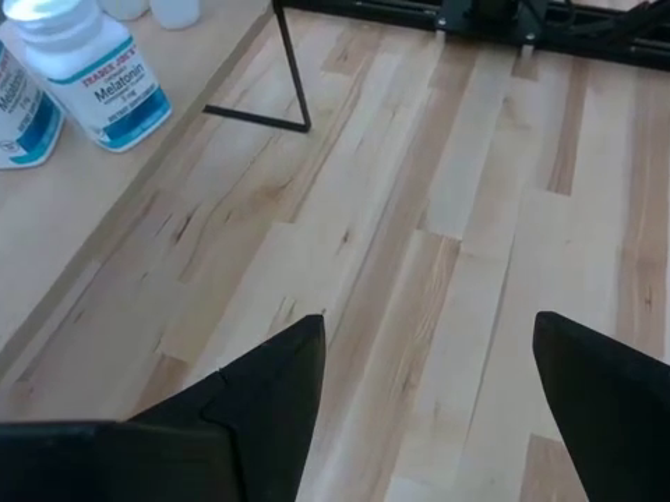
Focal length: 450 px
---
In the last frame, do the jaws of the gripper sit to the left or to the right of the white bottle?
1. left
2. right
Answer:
2
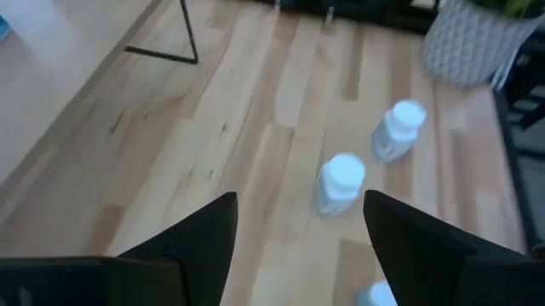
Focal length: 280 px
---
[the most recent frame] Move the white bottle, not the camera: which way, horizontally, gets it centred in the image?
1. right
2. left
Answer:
2
